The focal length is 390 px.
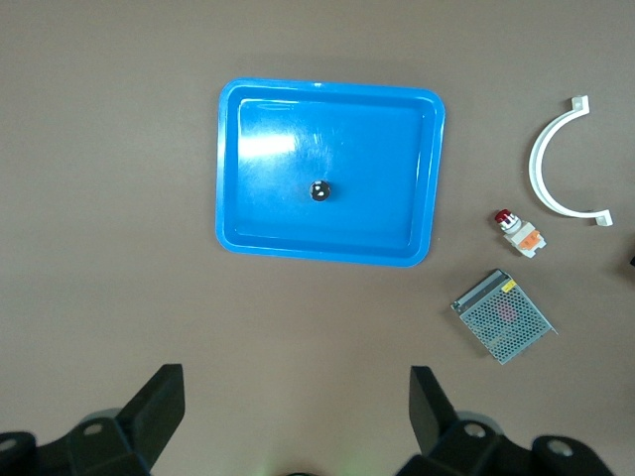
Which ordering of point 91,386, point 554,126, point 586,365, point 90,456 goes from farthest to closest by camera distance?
1. point 91,386
2. point 586,365
3. point 554,126
4. point 90,456

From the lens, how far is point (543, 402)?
25.74 inches

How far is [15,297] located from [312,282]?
1.718 ft

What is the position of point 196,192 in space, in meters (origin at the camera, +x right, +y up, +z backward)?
(-0.200, 0.080, -0.621)

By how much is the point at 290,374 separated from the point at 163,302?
25.1 cm

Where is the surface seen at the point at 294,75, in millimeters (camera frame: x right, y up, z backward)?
(-40, 253, -581)

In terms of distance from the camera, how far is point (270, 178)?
611 millimetres

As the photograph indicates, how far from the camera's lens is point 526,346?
1.971ft

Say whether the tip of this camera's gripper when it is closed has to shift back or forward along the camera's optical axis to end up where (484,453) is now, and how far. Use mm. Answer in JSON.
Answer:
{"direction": "back", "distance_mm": 69}

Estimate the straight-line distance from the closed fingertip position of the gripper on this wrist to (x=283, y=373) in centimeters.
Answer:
53.4

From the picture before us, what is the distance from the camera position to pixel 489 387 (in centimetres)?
65.4

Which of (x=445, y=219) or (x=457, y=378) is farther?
(x=457, y=378)

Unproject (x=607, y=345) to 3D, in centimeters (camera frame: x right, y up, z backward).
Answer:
(47.5, -17.1, -63.0)

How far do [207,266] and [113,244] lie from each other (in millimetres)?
164

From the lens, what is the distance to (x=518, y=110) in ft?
1.881

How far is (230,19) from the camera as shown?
1.874ft

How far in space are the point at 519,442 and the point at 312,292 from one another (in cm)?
45.4

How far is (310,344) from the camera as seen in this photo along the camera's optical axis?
2.155ft

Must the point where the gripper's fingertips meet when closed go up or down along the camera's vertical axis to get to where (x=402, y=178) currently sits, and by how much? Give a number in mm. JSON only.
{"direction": "up", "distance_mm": 161}

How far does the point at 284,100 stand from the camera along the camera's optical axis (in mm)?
585

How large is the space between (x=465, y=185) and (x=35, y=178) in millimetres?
699

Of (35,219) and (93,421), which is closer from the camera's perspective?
(93,421)

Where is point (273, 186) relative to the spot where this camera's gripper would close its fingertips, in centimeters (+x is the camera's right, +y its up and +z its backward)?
(-6.5, 15.0, -44.9)

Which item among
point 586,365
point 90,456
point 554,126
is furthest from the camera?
point 586,365

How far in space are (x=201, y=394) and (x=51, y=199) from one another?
0.419 m

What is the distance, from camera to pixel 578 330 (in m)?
0.628
